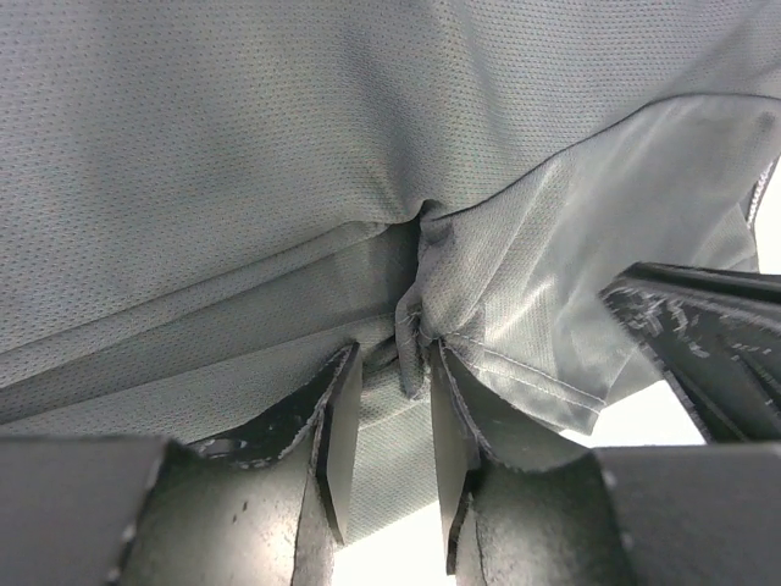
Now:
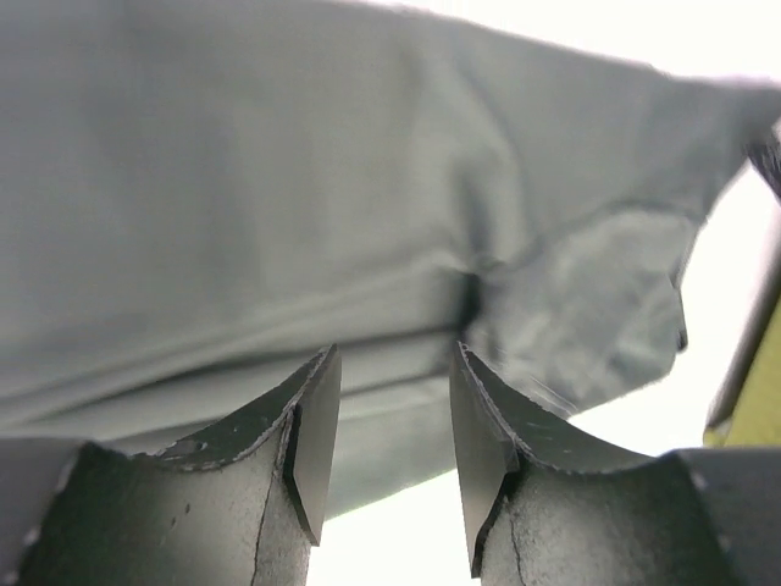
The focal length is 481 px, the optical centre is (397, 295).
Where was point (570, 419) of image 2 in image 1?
[598, 412]
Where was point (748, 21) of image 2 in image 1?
out of view
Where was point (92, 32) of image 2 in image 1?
out of view
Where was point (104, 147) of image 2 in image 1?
out of view
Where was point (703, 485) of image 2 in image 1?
on the gripper
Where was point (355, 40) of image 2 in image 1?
out of view
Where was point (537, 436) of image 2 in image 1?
on the gripper
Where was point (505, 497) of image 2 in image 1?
on the gripper
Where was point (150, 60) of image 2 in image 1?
out of view
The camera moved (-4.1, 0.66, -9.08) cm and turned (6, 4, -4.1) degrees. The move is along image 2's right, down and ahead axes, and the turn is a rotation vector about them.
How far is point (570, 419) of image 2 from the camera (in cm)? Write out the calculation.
Match in image 1: (598, 412)
Lens distortion: small
With the camera's turn undone = (598, 412) rotated by (-6, -4, 4.1) degrees = (555, 476)
Shift in y = 476 − 419 = 57 px
Pixels from centre = 476 − 295 = 181 px
Depth = (focal length × move down − pixels from centre × move ahead) ÷ shift = (481 × 0.66 − 181 × (-9.08)) ÷ 57 = (317.46 − (-1643.48)) ÷ 57 = 1960.94 ÷ 57 = 34.4 cm
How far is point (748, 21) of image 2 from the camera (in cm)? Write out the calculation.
Match in image 1: out of view, so can't triangulate
Estimated depth ≈ 27.3 cm
